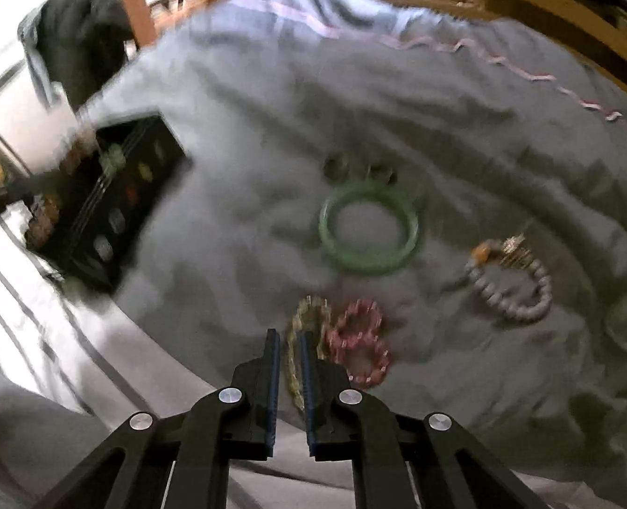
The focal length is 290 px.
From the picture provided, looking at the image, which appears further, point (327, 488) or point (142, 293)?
point (142, 293)

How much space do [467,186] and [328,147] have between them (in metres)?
0.122

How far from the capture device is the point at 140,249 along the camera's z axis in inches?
8.86

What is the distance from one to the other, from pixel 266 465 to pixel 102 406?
14.4 cm

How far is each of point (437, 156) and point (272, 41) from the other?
1.089 ft

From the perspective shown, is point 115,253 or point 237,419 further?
point 115,253

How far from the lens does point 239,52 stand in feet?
1.120

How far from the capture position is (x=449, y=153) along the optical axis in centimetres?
20.8

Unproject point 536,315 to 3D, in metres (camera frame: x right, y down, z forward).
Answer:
(0.149, 0.037, 0.146)

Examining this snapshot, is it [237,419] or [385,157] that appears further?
[385,157]

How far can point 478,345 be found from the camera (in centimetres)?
15.1

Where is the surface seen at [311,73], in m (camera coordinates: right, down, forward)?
(0.001, -0.227, 0.310)

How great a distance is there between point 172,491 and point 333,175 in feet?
0.754

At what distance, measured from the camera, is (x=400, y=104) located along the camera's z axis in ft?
0.784

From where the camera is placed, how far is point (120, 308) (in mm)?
200

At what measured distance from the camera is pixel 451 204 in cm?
19.8

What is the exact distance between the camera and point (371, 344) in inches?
6.62
